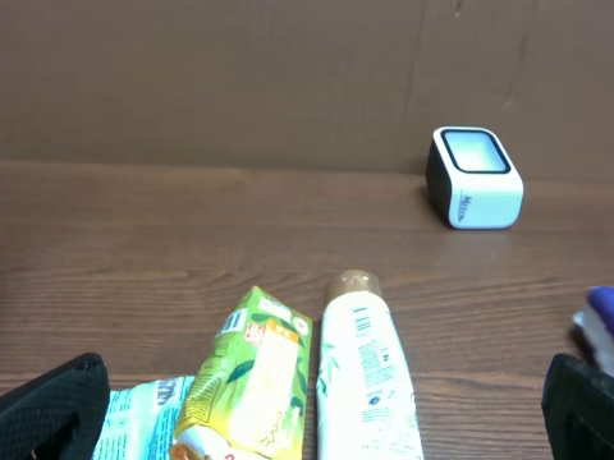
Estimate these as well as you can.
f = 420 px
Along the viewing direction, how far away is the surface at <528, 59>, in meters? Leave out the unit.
0.555
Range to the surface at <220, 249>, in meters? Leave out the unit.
0.435
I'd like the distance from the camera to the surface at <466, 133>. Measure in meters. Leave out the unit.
0.526
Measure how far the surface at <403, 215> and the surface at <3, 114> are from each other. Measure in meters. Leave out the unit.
0.576
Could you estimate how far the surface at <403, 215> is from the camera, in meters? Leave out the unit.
0.518
